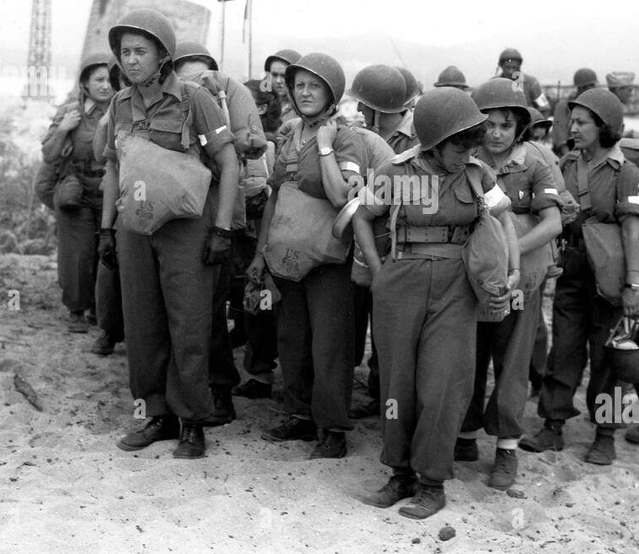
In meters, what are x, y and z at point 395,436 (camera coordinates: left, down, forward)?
(-0.34, 0.71, 4.27)

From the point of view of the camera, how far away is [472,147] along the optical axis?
4014 millimetres

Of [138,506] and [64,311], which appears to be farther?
[64,311]

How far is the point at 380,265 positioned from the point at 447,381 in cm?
60

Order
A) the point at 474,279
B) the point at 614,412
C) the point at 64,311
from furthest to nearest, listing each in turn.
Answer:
the point at 64,311 → the point at 614,412 → the point at 474,279

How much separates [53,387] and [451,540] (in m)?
2.64

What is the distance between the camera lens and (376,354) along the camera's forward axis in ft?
15.2

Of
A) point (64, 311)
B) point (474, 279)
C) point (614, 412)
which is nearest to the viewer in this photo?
point (474, 279)

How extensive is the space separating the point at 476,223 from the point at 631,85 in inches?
183

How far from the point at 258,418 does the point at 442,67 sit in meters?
2.98

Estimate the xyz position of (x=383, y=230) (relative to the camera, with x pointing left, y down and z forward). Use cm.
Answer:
(-30, -22, 447)

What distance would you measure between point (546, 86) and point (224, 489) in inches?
295

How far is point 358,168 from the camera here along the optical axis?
4.57m

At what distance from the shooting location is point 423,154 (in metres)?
4.14

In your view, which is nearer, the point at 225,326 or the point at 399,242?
the point at 399,242

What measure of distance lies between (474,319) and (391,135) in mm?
1289

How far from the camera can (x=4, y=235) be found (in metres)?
8.92

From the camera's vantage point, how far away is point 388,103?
16.6ft

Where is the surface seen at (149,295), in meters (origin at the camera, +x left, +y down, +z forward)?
(0.81, 0.09, 4.66)

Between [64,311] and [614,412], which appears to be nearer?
[614,412]

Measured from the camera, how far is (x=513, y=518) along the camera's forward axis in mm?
4292

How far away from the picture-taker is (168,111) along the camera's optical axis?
454cm

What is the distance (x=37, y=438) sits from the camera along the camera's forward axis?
192 inches
